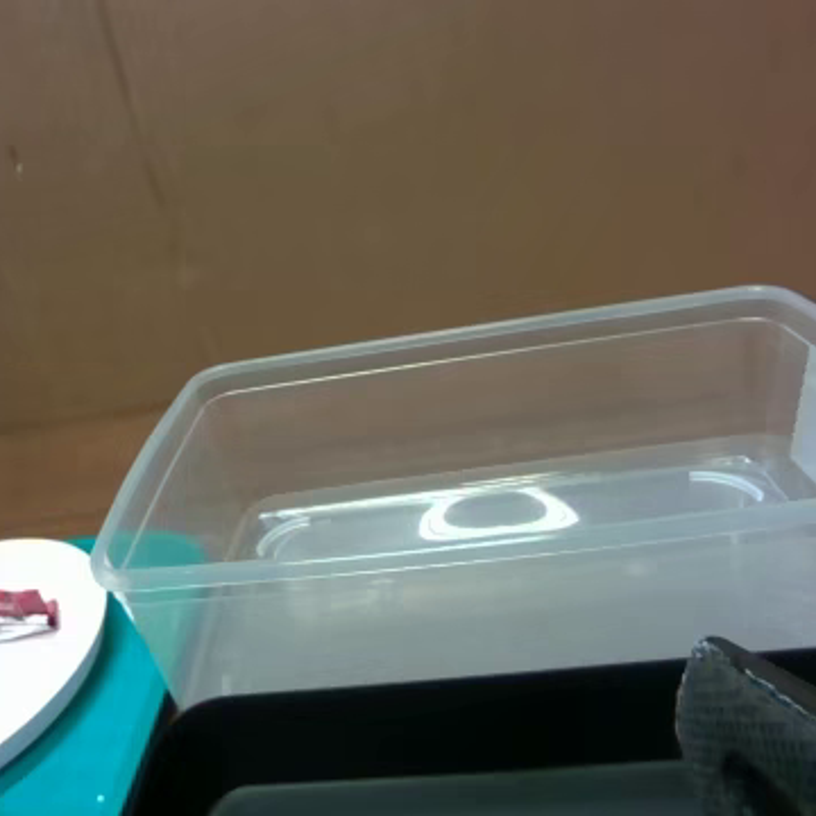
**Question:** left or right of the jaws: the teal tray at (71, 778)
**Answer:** left

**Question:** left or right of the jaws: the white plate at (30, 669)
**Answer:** left

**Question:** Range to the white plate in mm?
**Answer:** 362

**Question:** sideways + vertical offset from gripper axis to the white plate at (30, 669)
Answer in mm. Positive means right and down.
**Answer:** (-147, 199)

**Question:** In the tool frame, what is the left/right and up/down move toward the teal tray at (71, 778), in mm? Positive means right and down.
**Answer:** (-108, 202)

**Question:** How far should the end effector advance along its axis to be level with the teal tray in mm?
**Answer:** 144

